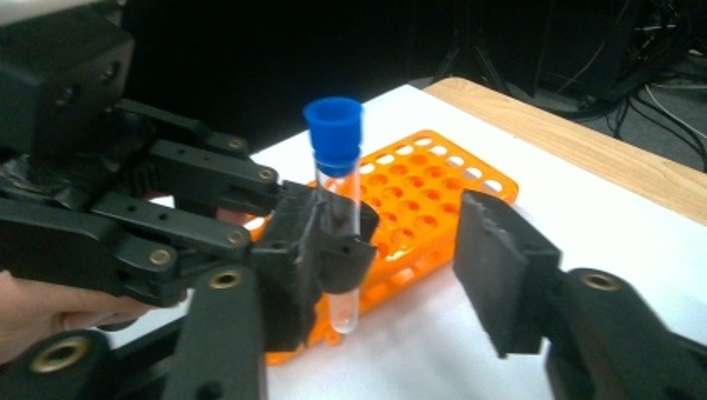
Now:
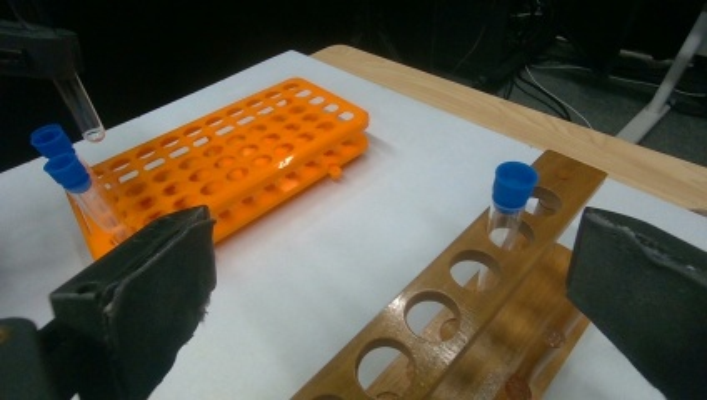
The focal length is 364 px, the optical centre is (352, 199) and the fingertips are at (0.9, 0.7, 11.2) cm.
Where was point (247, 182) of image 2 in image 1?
[393, 263]
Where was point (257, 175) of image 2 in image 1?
[403, 256]
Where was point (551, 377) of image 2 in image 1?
out of view
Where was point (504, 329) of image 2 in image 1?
out of view
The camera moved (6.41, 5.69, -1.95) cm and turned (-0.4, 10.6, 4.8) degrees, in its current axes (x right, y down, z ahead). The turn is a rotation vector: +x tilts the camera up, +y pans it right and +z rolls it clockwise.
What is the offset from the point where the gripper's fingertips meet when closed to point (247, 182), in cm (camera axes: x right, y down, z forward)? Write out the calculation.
Match in image 1: (393, 263)
Lens distortion: small
Without the rotation = (393, 263) rotated by (0.4, -10.6, -4.8) degrees = (331, 259)
Shift in x = 331 - 247 = 84 px
Pixels from centre = 331 - 352 = -21 px
Depth = (focal length * move right - pixels from centre * move ahead) / shift = (364 * 6.41 - (-21) * (-1.95)) / 84 = (2333.24 - 40.95) / 84 = 2292.29 / 84 = 27.3 cm
Right of the camera = (x - centre x) * depth / focal length = (247 - 352) * 27.3 / 364 = -7.9 cm
Down from the camera = (y - centre y) * depth / focal length = (182 - 199) * 27.3 / 364 = -1.3 cm
From the fingertips = (right, down, depth) - fingertips = (-7.9, -1.3, 27.3) - (0.9, 0.7, 11.2) = (-8.8, -2.0, 16.1) cm
Between the fingers? no
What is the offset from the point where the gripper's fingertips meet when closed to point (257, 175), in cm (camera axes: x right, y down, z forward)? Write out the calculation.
Match in image 1: (403, 256)
Lens distortion: small
Without the rotation = (403, 256) rotated by (0.4, -10.6, -4.8) degrees = (340, 251)
Shift in x = 340 - 257 = 83 px
Pixels from centre = 340 - 352 = -12 px
Depth = (focal length * move right - pixels from centre * move ahead) / shift = (364 * 6.41 - (-12) * (-1.95)) / 83 = (2333.24 - 23.4) / 83 = 2309.84 / 83 = 27.8 cm
Right of the camera = (x - centre x) * depth / focal length = (257 - 352) * 27.8 / 364 = -7.3 cm
Down from the camera = (y - centre y) * depth / focal length = (175 - 199) * 27.8 / 364 = -1.8 cm
From the fingertips = (right, down, depth) - fingertips = (-7.3, -1.8, 27.8) - (0.9, 0.7, 11.2) = (-8.2, -2.5, 16.6) cm
Between the fingers? no
